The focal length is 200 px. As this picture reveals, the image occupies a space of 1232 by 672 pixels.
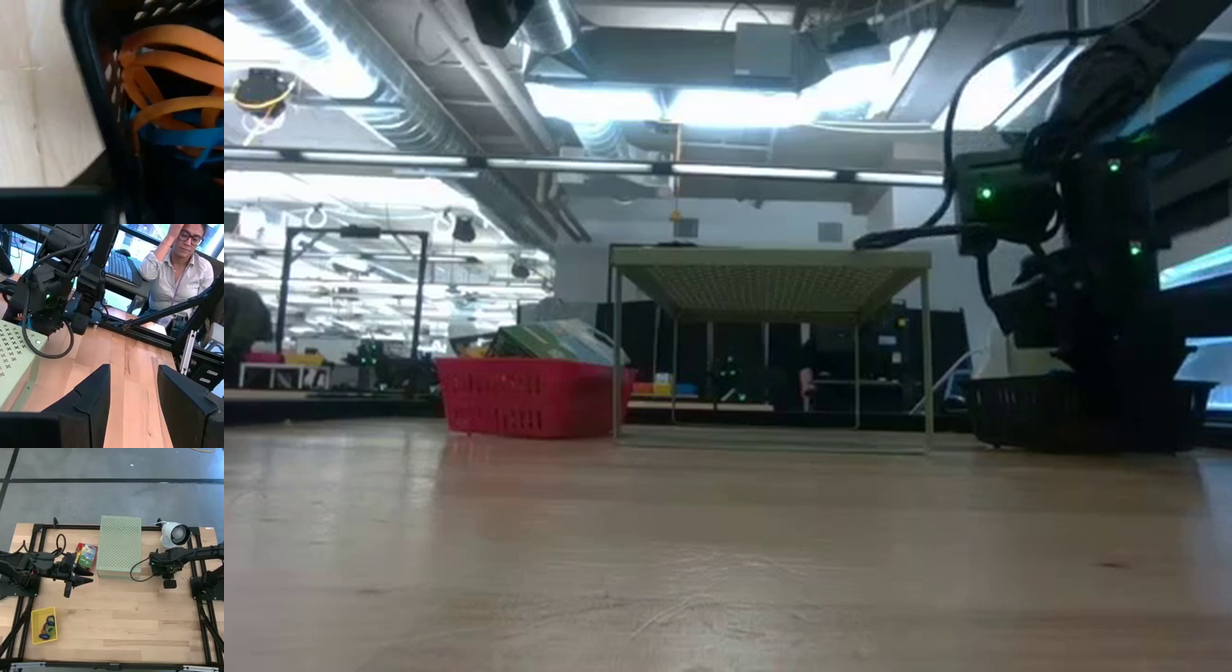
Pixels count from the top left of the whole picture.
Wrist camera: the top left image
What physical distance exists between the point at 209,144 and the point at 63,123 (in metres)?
0.07

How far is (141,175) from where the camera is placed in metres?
0.08

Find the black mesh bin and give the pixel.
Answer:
(96, 106)

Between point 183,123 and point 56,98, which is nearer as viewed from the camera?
point 183,123

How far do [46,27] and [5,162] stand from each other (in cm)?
7.9

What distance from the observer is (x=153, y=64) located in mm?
70

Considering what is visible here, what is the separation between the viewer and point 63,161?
0.390 ft

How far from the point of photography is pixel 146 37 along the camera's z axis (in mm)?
67

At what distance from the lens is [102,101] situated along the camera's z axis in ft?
0.17

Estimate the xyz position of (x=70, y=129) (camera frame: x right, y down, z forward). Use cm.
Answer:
(-2.3, 1.0, 11.1)

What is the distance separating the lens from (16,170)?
0.391 ft

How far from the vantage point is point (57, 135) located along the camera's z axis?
11.2cm

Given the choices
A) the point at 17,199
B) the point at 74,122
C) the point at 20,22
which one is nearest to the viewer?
the point at 17,199

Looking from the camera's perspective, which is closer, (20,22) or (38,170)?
(20,22)

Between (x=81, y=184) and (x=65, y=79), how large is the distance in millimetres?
56

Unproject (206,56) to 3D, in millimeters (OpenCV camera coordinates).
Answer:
(30, -18, 64)

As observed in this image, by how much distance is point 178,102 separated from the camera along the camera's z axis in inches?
2.74
